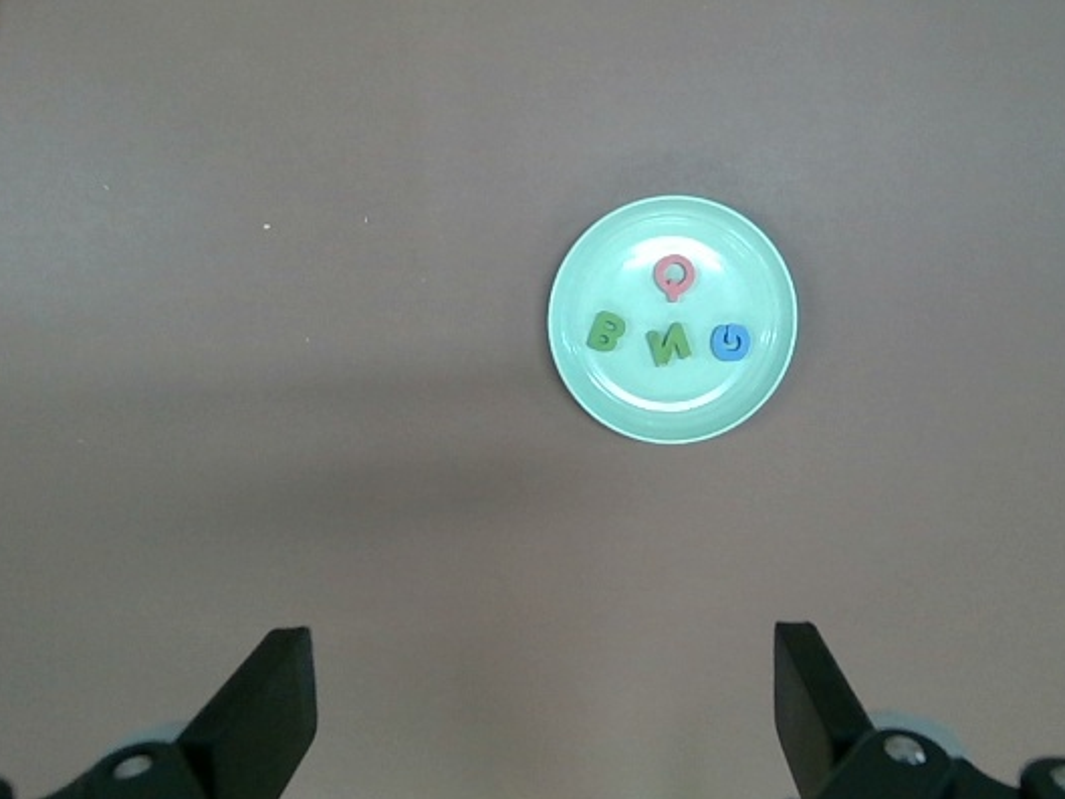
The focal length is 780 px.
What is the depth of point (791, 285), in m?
0.617
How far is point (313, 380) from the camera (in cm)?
65.1
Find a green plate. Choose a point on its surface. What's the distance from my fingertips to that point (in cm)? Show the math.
Where the fingertips would meet: pixel (544, 638), depth ≈ 16.4 cm
Green plate: pixel (674, 319), depth ≈ 63.8 cm
Forward = object depth - fingertip depth = 63.8 - 16.4 = 47.4 cm
Right of the fingertips ≈ 7.5 cm
Down from the fingertips ≈ -8.8 cm
Distance = √(forward² + right² + down²) = √(47.4² + 7.5² + (-8.8)²) = 48.8 cm
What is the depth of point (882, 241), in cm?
63.6
